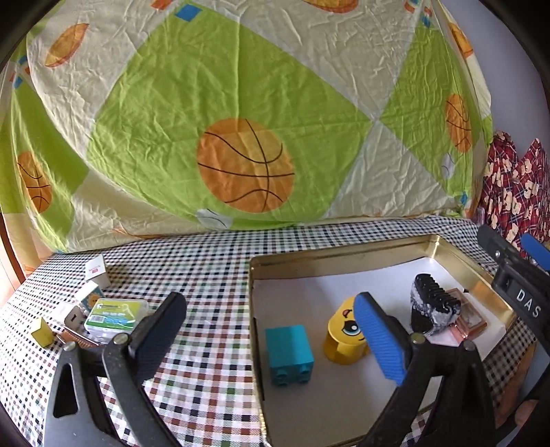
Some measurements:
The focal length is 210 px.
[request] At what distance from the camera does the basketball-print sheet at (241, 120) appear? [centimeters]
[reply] 28.6
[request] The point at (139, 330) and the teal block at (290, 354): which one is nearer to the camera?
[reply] point at (139, 330)
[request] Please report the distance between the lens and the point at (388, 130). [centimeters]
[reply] 31.6
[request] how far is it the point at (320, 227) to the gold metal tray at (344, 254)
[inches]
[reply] 6.4
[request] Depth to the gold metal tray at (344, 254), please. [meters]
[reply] 0.244
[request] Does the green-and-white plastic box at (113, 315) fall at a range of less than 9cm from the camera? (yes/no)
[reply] No
